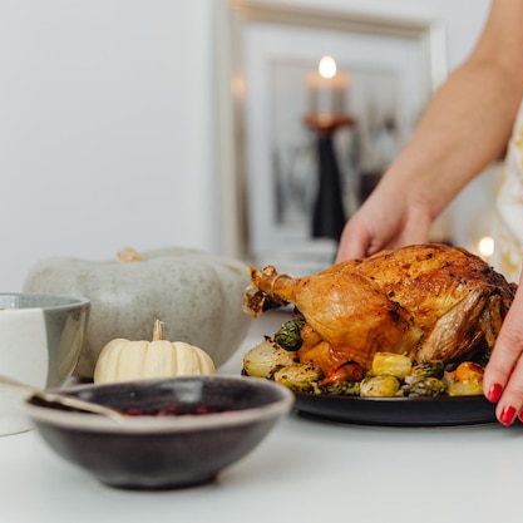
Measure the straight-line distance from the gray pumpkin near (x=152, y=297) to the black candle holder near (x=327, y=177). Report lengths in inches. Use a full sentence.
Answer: Measured in 3D, the distance from the gray pumpkin near (x=152, y=297) to the black candle holder near (x=327, y=177) is 36.1 inches.
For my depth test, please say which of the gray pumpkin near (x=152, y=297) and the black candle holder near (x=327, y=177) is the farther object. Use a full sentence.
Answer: Between the gray pumpkin near (x=152, y=297) and the black candle holder near (x=327, y=177), the greater distance from the camera belongs to the black candle holder.
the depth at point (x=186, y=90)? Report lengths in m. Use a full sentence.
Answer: The depth of point (x=186, y=90) is 2.081 meters.
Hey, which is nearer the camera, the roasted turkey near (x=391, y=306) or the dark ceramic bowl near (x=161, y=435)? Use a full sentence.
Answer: Comparing the roasted turkey near (x=391, y=306) and the dark ceramic bowl near (x=161, y=435), the smaller distance from the camera belongs to the dark ceramic bowl.
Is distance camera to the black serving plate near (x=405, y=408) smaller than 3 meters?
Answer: yes
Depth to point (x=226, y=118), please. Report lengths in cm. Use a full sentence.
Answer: Point (x=226, y=118) sits 210.2 centimeters from the camera.
